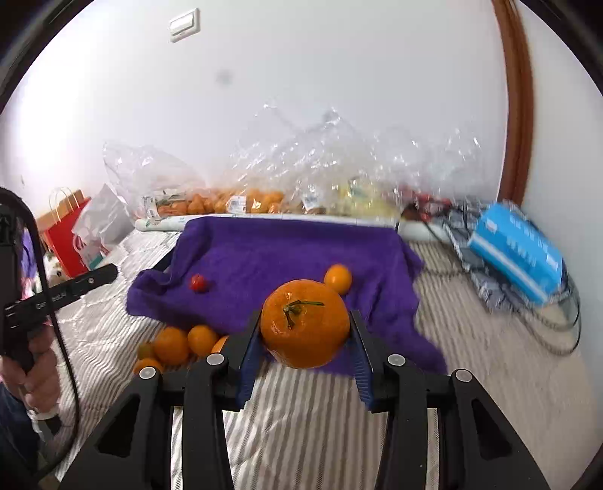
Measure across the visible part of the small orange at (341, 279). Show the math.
Actual span ≈ 3.2 cm
Opposite edges: (328, 270), (350, 286)
Apparent span = √((350 - 328)² + (286 - 270)²) = 27 px
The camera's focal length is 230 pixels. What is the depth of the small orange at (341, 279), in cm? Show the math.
Distance from the camera = focal length × actual span / apparent span = 230 × 3.2 / 27 = 27.3 cm
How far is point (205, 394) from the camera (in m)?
0.057
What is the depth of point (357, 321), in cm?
10.1
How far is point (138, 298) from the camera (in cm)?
24.2
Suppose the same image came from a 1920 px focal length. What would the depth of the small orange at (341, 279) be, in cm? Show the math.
Distance from the camera = focal length × actual span / apparent span = 1920 × 3.2 / 27 = 227.6 cm
